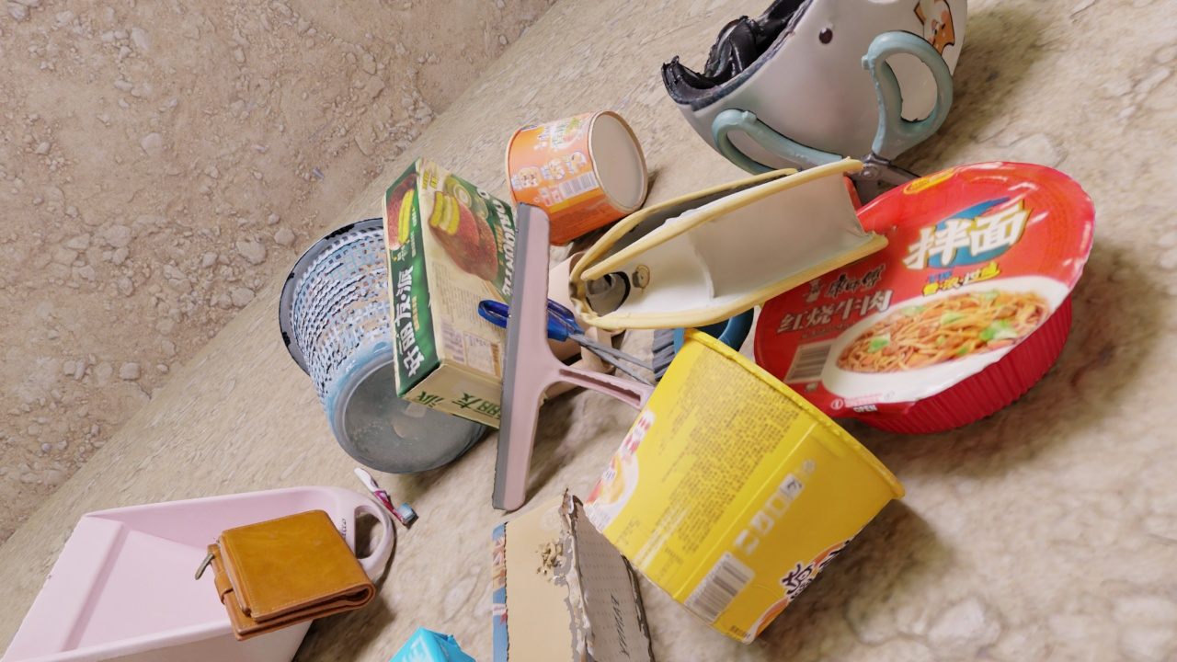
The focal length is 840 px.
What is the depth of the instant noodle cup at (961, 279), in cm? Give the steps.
Edges: (756, 319), (1071, 319)
True span across the line of sight ≈ 17.8 cm
Span in the image = 1071 - 756 = 315 px
Depth = focal length · true span / span in the image = 840 · 17.8 / 315 = 47.5 cm
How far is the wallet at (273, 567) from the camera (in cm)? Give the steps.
Edges: (194, 578), (343, 537)
True span across the line of sight ≈ 12.5 cm
Span in the image = √((343 - 194)² + (578 - 537)²) = 155 px
Depth = focal length · true span / span in the image = 840 · 12.5 / 155 = 67.7 cm
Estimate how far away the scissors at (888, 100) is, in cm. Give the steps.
Edges: (730, 161), (943, 58)
True span across the line of sight ≈ 16.6 cm
Span in the image = √((943 - 730)² + (161 - 58)²) = 237 px
Depth = focal length · true span / span in the image = 840 · 16.6 / 237 = 58.8 cm
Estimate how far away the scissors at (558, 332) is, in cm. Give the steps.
Edges: (480, 301), (652, 369)
True span across the line of sight ≈ 14.9 cm
Span in the image = √((652 - 480)² + (369 - 301)²) = 185 px
Depth = focal length · true span / span in the image = 840 · 14.9 / 185 = 67.7 cm
